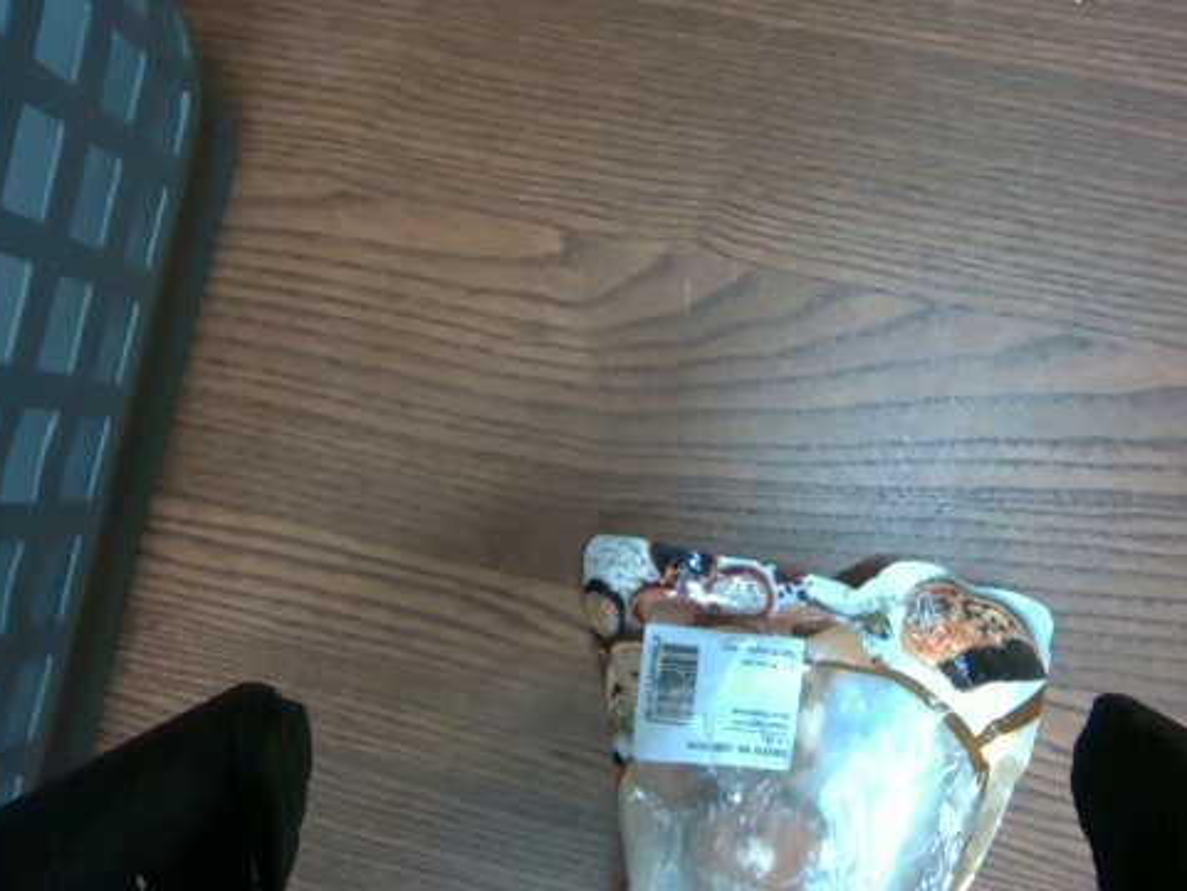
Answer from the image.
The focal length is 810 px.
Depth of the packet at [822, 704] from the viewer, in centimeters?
24.6 centimeters

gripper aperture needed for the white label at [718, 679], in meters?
0.049 meters

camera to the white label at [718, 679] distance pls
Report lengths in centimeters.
24.2 centimeters

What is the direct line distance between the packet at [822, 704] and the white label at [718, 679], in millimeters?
33 millimeters

